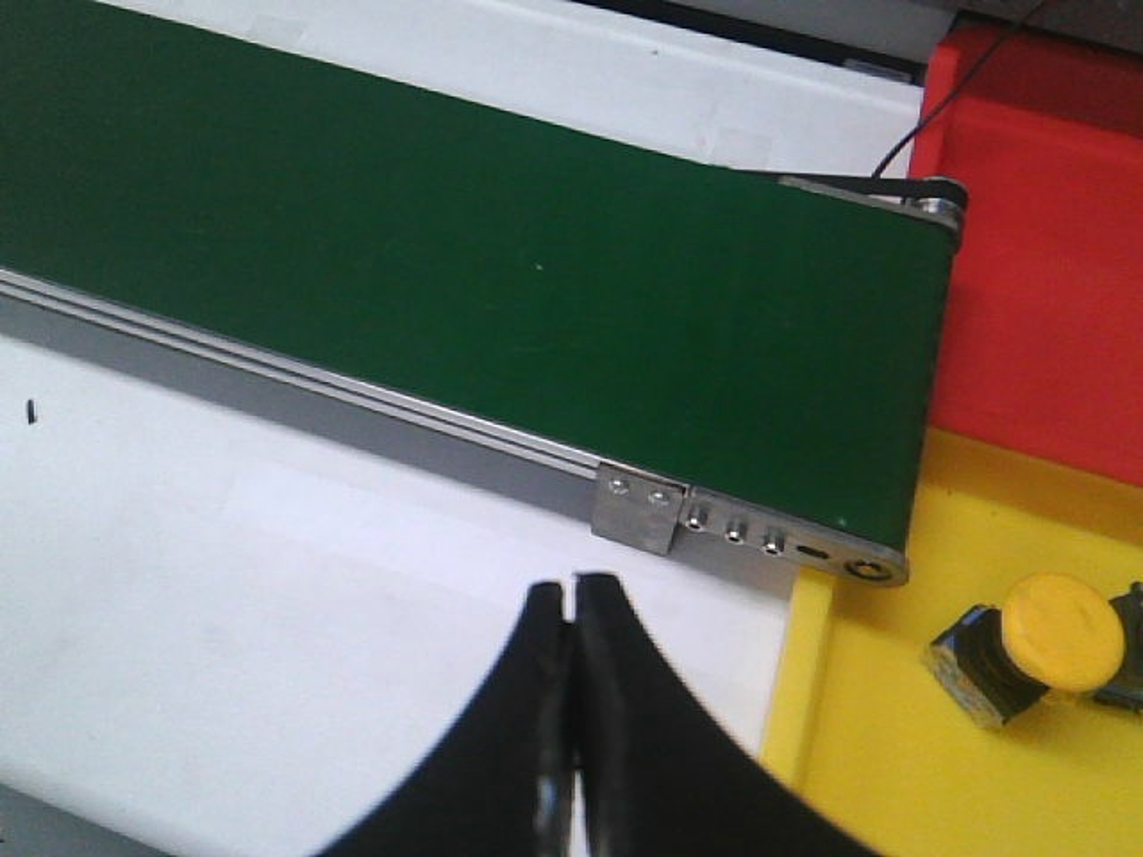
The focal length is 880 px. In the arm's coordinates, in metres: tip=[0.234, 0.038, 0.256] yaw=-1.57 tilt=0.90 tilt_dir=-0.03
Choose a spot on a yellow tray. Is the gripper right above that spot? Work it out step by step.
Yellow tray: pixel (867, 736)
Where the gripper would land: (564, 836)
Error right in the image ≈ 0.118 m
Error up in the image ≈ 0.033 m
Image right, in the arm's axes = (cos(yaw), sin(yaw)) = (cos(-1.57), sin(-1.57)) = (0.001, -1.000)
Image up, in the arm's axes = (-sin(yaw), cos(yaw)) = (1.000, 0.001)
Move = error right × image right + error up × image up = 0.118 × (0.001, -1.000) + 0.033 × (1.000, 0.001) = (0.033, -0.118) m
Goal = tip + move = (0.234, 0.038) + (0.033, -0.118) = (0.267, -0.080) m
Distance to move = √(0.033² + (-0.118)²) = 0.123 m
Lined up (within 0.02 m)? 0.123 ≥ 0.02, so no
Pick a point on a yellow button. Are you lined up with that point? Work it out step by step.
Yellow button: pixel (1061, 632)
Where the gripper would land: (564, 836)
Error right in the image ≈ 0.160 m
Error up in the image ≈ 0.050 m
Image right, in the arm's axes = (cos(yaw), sin(yaw)) = (cos(-1.57), sin(-1.57)) = (0.001, -1.000)
Image up, in the arm's axes = (-sin(yaw), cos(yaw)) = (1.000, 0.001)
Move = error right × image right + error up × image up = 0.160 × (0.001, -1.000) + 0.050 × (1.000, 0.001) = (0.050, -0.160) m
Goal = tip + move = (0.234, 0.038) + (0.050, -0.160) = (0.284, -0.122) m
Distance to move = √(0.050² + (-0.160)²) = 0.168 m
Lined up (within 0.02 m)? 0.168 ≥ 0.02, so no
